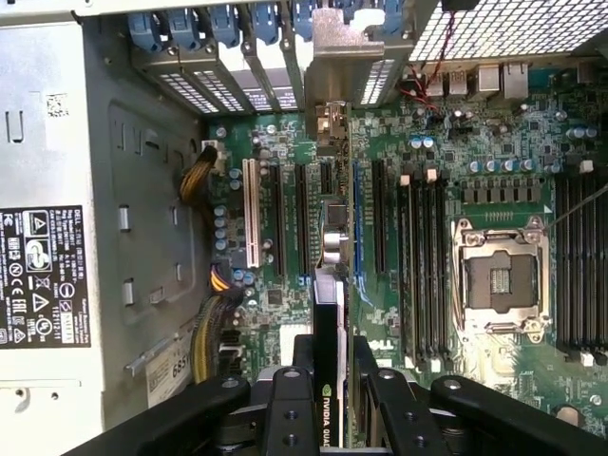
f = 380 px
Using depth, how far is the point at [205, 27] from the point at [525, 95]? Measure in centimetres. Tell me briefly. As the crow flies, the point at [205, 27] to the point at [525, 95] is 22.0 centimetres.
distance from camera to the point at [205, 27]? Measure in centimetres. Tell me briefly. The point at [205, 27] sits 19.0 centimetres from the camera.
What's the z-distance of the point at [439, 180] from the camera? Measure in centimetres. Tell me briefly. The distance between the lens and the point at [439, 180] is 29.1 centimetres.
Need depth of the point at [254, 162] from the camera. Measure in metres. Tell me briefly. The point at [254, 162] sits 0.292 metres from the camera.
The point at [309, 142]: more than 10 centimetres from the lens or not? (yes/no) yes
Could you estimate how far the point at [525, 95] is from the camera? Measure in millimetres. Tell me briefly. The estimated depth of the point at [525, 95] from the camera is 264 millimetres.
